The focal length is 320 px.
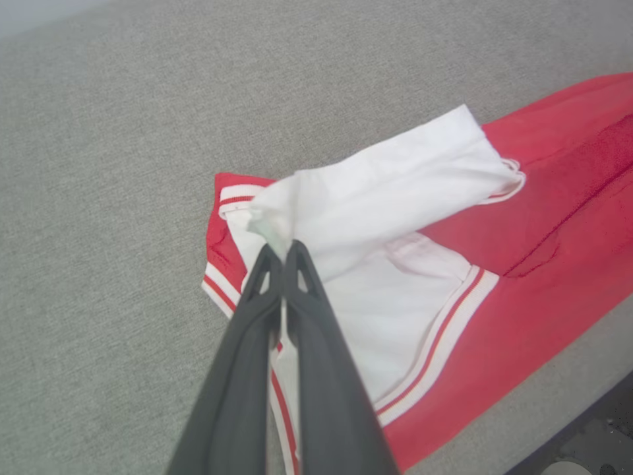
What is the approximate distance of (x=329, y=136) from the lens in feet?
0.824

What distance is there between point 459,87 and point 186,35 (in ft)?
0.825

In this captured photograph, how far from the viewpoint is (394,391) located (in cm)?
19.0

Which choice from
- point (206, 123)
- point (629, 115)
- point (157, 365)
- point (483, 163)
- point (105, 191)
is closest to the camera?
point (483, 163)

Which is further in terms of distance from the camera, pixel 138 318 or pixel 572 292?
pixel 572 292

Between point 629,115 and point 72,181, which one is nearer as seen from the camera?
point 72,181

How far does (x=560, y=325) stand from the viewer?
21.9 centimetres

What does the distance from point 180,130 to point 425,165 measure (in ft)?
0.603

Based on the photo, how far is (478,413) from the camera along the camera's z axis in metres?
0.201

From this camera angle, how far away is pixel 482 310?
0.214 m

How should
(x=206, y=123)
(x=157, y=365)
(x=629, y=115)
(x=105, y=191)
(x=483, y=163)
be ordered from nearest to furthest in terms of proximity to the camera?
1. (x=483, y=163)
2. (x=157, y=365)
3. (x=105, y=191)
4. (x=206, y=123)
5. (x=629, y=115)

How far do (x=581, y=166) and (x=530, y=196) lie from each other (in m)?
0.060

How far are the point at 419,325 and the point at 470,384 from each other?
46 mm

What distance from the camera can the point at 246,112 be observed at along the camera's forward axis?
252 mm

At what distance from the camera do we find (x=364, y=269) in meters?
0.208

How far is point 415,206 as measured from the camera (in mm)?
166

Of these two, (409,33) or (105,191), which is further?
(409,33)

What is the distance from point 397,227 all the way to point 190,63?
233 mm

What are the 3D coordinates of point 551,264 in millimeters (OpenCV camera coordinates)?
(165, 19, 232)

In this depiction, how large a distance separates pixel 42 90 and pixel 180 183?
0.537 ft

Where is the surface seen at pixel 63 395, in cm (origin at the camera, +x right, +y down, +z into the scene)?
(-14.8, 9.3, 17.8)

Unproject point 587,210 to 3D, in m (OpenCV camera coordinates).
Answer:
(0.207, -0.020, 0.250)

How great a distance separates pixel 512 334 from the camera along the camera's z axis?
0.212 m
